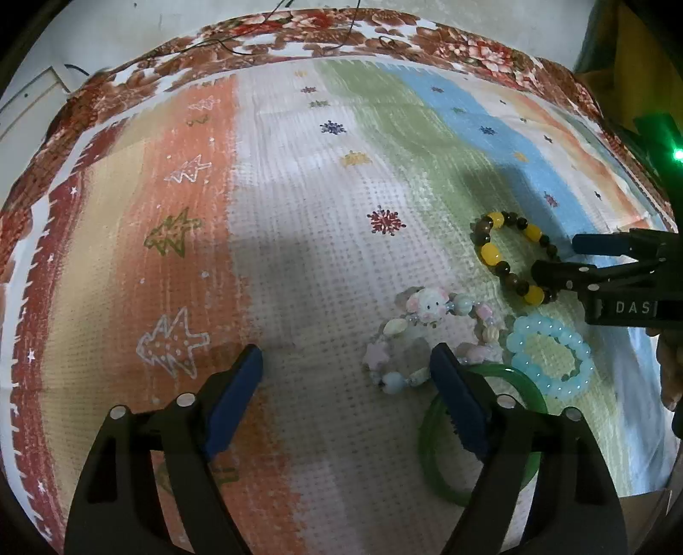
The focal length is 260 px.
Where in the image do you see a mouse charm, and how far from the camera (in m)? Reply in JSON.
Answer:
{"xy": [429, 305], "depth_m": 0.124}

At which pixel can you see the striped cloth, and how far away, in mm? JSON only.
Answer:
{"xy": [298, 213], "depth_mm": 152}

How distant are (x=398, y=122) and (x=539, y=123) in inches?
13.34

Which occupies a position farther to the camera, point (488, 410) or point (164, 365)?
point (164, 365)

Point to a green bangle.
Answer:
(431, 452)

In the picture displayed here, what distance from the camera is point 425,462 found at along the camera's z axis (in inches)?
3.60

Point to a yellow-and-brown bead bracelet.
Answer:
(515, 255)

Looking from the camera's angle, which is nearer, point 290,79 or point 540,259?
point 540,259

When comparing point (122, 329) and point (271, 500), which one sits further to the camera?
point (122, 329)

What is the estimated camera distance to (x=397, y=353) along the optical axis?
11.8cm

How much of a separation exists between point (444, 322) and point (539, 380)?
0.069 meters

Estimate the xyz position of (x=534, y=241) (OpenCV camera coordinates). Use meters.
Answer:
(0.147, -0.031, 0.164)

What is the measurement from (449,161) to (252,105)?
0.696 ft

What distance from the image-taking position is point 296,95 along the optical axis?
0.240 meters

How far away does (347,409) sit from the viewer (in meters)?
0.104

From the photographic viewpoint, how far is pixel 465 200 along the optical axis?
0.174 meters

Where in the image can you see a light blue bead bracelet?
(550, 356)

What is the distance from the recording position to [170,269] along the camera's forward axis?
127 mm

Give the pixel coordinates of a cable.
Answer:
(226,47)

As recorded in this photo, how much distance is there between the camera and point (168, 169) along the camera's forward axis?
169 mm

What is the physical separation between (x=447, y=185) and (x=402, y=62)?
0.384m

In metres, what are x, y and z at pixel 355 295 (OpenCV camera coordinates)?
(0.005, 0.007, 0.131)

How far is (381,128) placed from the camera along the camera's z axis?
212mm
